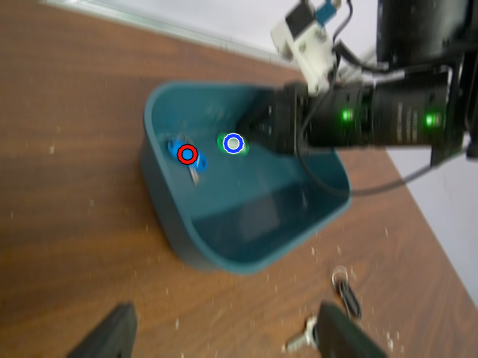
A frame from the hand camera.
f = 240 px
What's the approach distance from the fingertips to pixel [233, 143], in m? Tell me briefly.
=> The along-axis distance from the fingertips to pixel [233, 143] works out to 0.228 m.
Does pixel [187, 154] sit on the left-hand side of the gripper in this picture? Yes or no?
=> yes
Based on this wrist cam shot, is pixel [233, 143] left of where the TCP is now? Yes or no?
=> no
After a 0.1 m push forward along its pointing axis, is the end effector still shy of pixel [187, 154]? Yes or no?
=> yes
